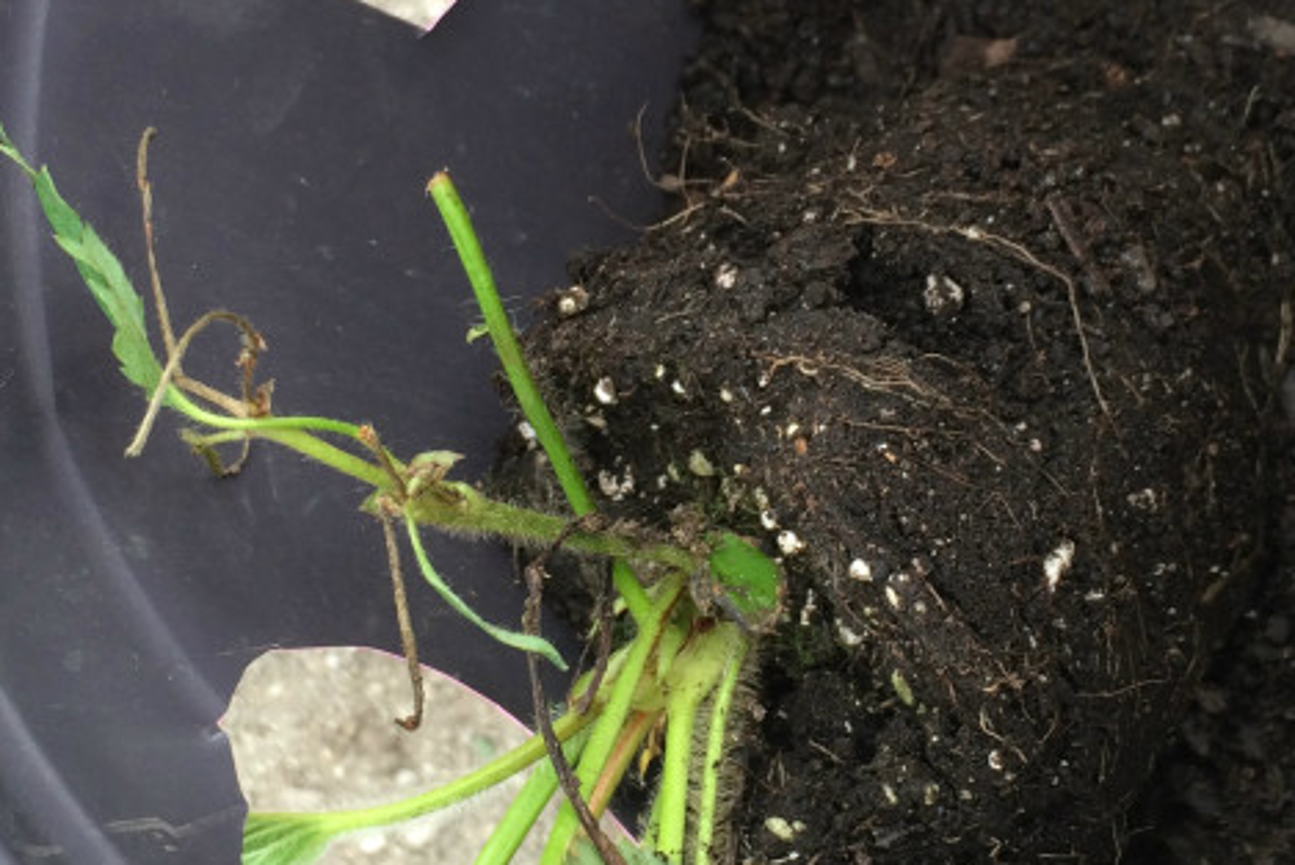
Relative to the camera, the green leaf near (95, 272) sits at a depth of 13.4 in.
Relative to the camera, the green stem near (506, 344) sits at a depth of 14.5 in.
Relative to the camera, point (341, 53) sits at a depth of 16.1 in.
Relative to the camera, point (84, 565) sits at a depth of 14.1 in.
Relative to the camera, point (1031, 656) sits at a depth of 14.9 in.
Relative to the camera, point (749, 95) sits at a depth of 18.0 in.
